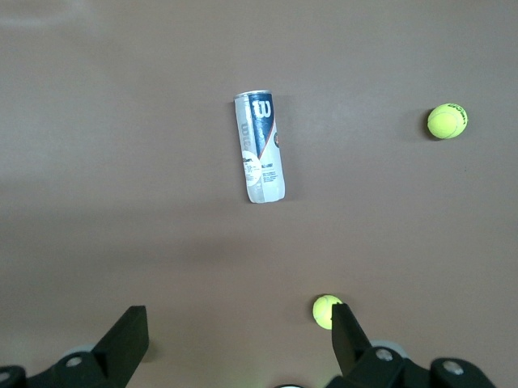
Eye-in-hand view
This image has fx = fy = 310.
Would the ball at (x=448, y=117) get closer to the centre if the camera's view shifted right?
yes
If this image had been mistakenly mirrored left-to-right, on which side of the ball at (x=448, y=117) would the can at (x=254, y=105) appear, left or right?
right
